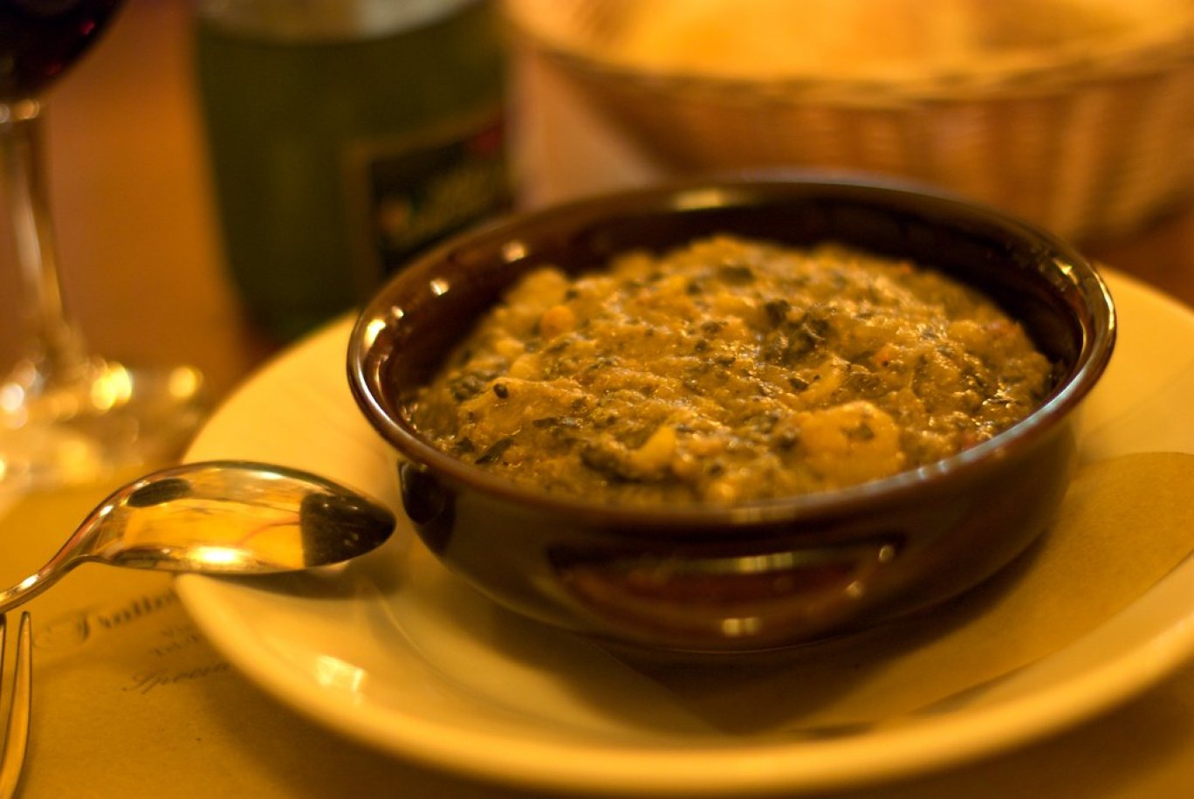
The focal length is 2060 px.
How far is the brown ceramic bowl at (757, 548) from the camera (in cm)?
40.9
